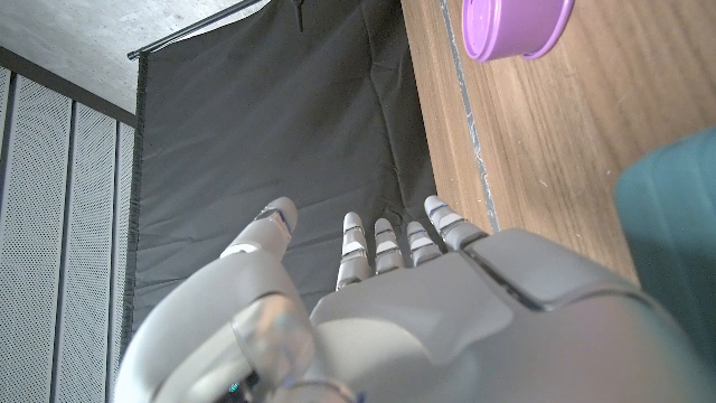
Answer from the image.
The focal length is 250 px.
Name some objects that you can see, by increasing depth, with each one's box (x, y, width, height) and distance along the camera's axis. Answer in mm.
purple plastic container: [462, 0, 112, 62]; 148 mm
black fabric backdrop: [129, 0, 306, 330]; 718 mm

